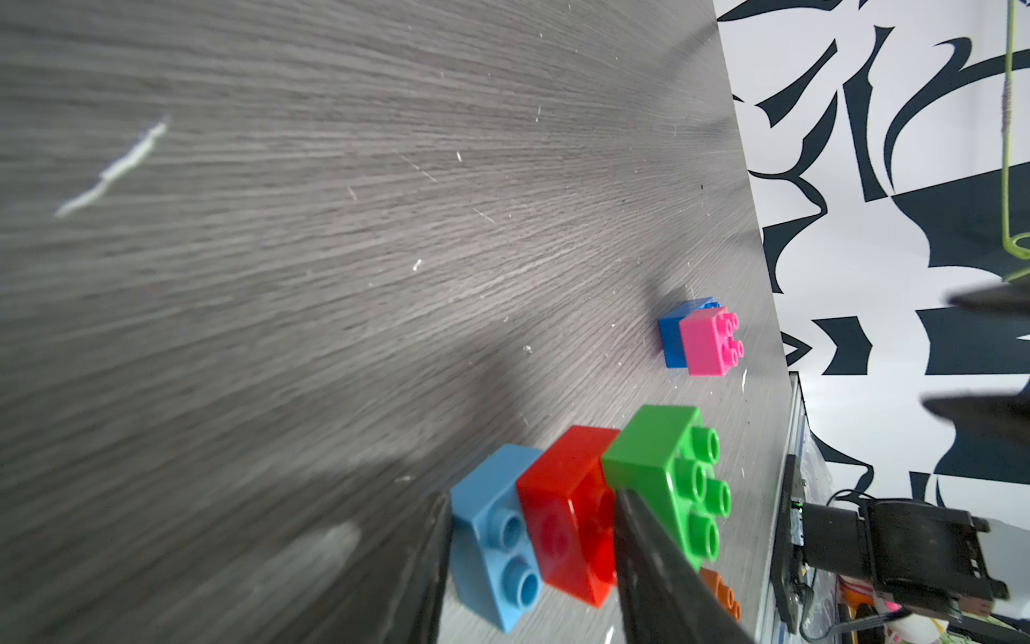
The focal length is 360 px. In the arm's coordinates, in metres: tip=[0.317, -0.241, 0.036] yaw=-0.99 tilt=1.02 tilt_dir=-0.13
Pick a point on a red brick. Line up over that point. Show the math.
Red brick: at (564, 519)
Where the gripper would land: (523, 514)
Offset right in the image ≈ -0.003 m
Offset up in the image ≈ 0.003 m
Image right, in the arm's axes = (cos(yaw), sin(yaw)) = (cos(-0.99), sin(-0.99)) = (0.549, -0.836)
Image up, in the arm's axes = (-sin(yaw), cos(yaw)) = (0.836, 0.549)
Move = offset right × image right + offset up × image up = -0.003 × (0.549, -0.836) + 0.003 × (0.836, 0.549) = (0.001, 0.004) m
Target = tip + move = (0.317, -0.241) + (0.001, 0.004) = (0.318, -0.237) m
Length of the move = √(0.001² + 0.004²) = 0.004 m
Lined up before the move (within 0.02 m)? 0.004 < 0.02, so yes
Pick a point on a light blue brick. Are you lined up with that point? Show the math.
Light blue brick: at (491, 534)
Where the gripper would land: (523, 514)
Offset right in the image ≈ -0.014 m
Offset up in the image ≈ 0.000 m
Image right, in the arm's axes = (cos(yaw), sin(yaw)) = (cos(-0.99), sin(-0.99)) = (0.549, -0.836)
Image up, in the arm's axes = (-sin(yaw), cos(yaw)) = (0.836, 0.549)
Move = offset right × image right + offset up × image up = -0.014 × (0.549, -0.836) + 0.000 × (0.836, 0.549) = (-0.008, 0.012) m
Target = tip + move = (0.317, -0.241) + (-0.008, 0.012) = (0.309, -0.229) m
Length of the move = √((-0.008)² + 0.012²) = 0.014 m
Lined up (within 0.02 m)? 0.014 < 0.02, so yes
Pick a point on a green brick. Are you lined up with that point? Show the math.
Green brick: at (663, 475)
Where the gripper would land: (523, 514)
Offset right in the image ≈ 0.011 m
Offset up in the image ≈ 0.012 m
Image right, in the arm's axes = (cos(yaw), sin(yaw)) = (cos(-0.99), sin(-0.99)) = (0.549, -0.836)
Image up, in the arm's axes = (-sin(yaw), cos(yaw)) = (0.836, 0.549)
Move = offset right × image right + offset up × image up = 0.011 × (0.549, -0.836) + 0.012 × (0.836, 0.549) = (0.016, -0.003) m
Target = tip + move = (0.317, -0.241) + (0.016, -0.003) = (0.333, -0.244) m
Length of the move = √(0.016² + (-0.003)²) = 0.016 m
Lined up (within 0.02 m)? 0.016 < 0.02, so yes
